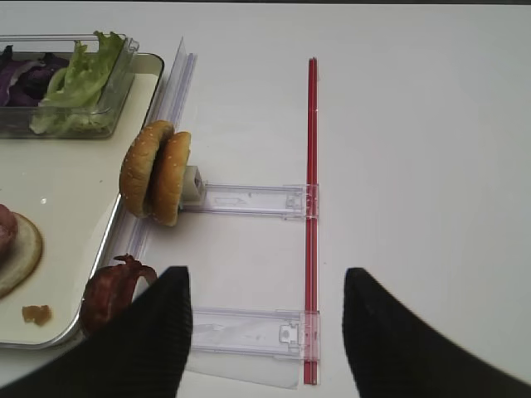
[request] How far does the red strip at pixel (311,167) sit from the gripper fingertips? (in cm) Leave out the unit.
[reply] 32.1
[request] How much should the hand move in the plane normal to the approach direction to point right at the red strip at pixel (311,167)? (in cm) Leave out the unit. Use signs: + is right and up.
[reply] [4.9, -6.6]
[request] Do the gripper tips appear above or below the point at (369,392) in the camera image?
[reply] above
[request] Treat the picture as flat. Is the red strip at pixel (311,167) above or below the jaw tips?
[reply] above
